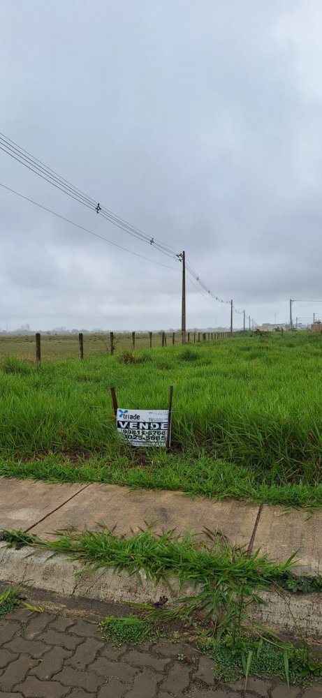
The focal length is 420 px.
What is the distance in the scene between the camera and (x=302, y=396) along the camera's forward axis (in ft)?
17.2

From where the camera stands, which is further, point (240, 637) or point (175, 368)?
point (175, 368)

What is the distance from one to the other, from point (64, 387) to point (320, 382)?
4144mm

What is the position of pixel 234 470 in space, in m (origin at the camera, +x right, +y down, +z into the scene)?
(0.68, 1.12, 3.91)

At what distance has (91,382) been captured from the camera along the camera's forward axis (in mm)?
8008

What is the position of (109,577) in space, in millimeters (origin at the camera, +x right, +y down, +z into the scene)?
(-298, 1318, 2438)

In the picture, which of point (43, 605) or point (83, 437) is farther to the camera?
point (83, 437)

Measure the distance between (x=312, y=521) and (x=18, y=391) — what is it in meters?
4.66

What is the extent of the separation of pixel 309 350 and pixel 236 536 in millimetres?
14556

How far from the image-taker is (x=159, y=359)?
483 inches

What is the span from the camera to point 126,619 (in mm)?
2154

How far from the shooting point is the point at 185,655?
77.0 inches

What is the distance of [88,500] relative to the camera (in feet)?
11.2

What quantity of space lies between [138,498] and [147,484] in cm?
24

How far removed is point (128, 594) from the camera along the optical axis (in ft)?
7.72

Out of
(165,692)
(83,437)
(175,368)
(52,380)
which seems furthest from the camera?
(175,368)

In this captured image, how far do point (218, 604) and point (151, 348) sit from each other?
655 inches

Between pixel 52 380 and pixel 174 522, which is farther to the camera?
pixel 52 380

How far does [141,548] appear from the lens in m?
2.57

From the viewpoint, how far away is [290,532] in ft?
9.16

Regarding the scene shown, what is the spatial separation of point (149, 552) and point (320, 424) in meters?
2.28

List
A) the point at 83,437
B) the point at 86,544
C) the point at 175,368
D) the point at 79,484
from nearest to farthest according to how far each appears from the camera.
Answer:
the point at 86,544 < the point at 79,484 < the point at 83,437 < the point at 175,368

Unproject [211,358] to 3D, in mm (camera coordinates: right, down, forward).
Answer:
(1516, 284, 12750)
